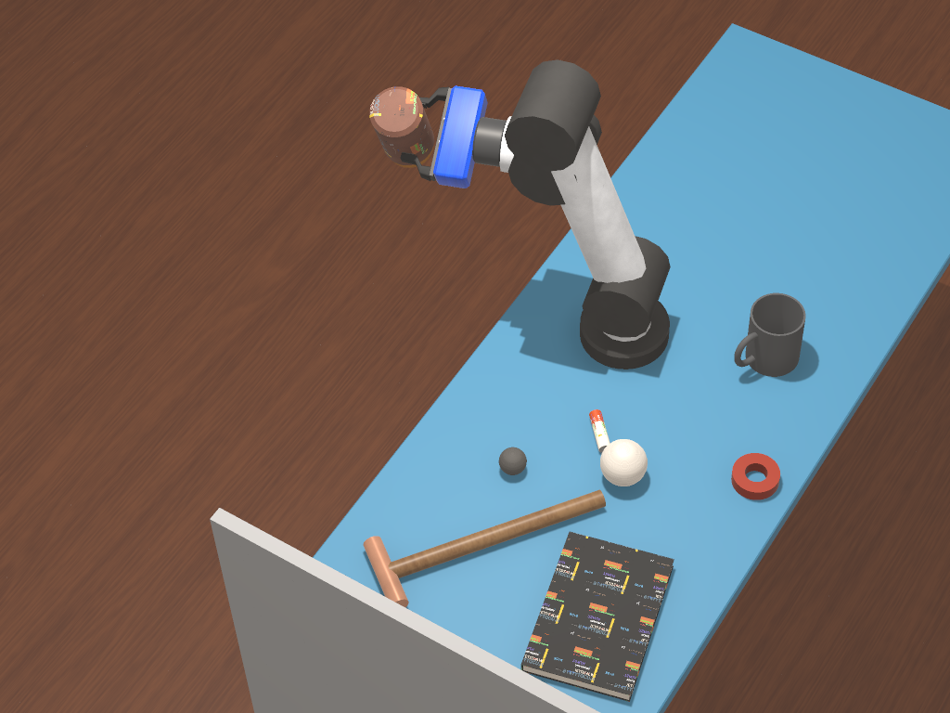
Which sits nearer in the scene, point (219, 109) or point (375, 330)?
point (375, 330)

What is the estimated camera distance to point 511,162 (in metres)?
2.86

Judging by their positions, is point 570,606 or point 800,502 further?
point 800,502

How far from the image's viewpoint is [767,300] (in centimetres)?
305.9

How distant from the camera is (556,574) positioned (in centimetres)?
286.3

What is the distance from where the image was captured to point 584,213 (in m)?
2.89

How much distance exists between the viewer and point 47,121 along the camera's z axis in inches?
180.19

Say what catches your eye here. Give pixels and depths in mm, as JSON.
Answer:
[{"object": "battery", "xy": [599, 429], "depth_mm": 3010}]

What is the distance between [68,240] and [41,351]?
0.955 feet

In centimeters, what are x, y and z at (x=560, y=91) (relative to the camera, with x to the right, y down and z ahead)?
(11.4, -35.1, 277.5)

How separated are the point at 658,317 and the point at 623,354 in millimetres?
86

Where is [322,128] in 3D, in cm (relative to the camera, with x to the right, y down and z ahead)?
(-33.0, -49.3, 454.1)

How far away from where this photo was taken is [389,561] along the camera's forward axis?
2.88m

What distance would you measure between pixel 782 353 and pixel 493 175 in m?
1.51

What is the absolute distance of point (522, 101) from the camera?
2.79 m

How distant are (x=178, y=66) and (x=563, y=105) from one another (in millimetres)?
2081

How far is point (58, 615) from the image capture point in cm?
381.1

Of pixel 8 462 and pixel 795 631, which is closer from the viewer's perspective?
pixel 795 631
